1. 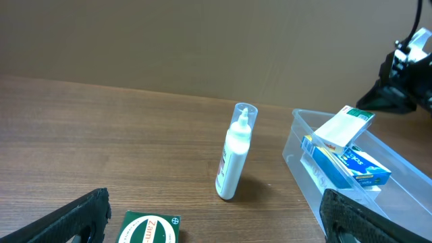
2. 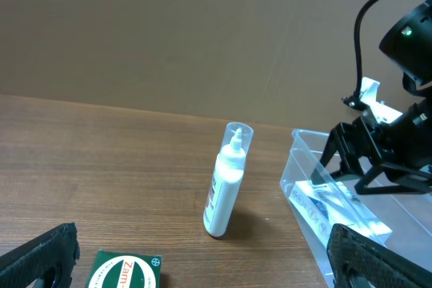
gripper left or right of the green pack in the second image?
right
